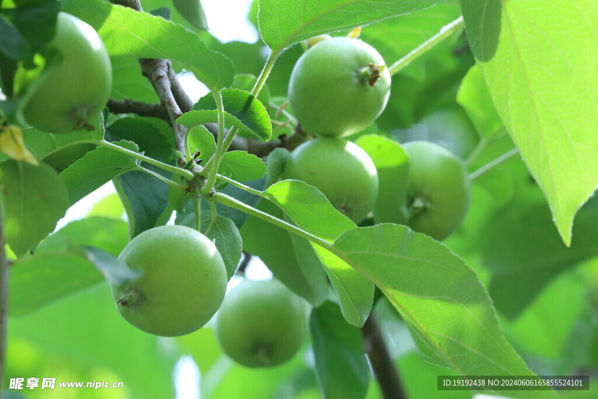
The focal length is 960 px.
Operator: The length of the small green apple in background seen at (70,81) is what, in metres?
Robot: 0.034 metres
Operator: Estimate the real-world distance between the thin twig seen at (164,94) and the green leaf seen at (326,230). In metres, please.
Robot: 0.079 metres
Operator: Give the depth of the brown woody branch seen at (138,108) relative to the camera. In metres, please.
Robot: 0.405 metres
